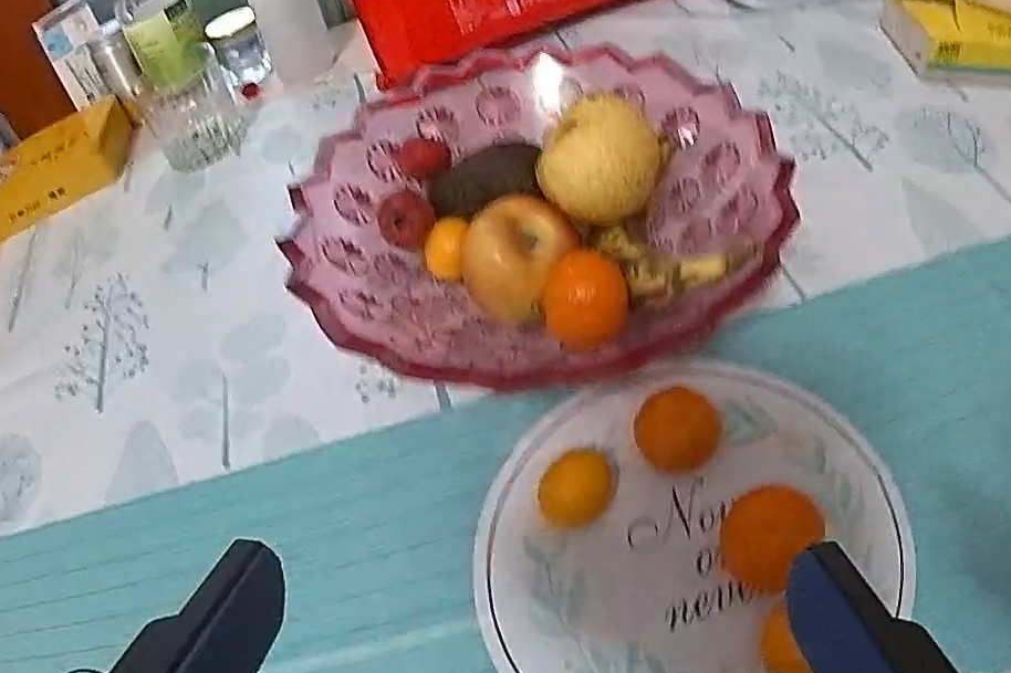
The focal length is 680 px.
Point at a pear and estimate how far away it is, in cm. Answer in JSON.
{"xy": [601, 159], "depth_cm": 32.5}
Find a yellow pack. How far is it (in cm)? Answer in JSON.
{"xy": [963, 32], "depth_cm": 44.0}
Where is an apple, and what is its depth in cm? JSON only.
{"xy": [516, 259], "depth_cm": 33.2}
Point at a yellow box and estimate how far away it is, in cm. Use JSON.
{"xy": [51, 170], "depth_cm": 50.7}
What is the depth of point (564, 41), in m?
0.558
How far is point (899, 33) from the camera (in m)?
0.498
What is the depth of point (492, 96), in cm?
43.4
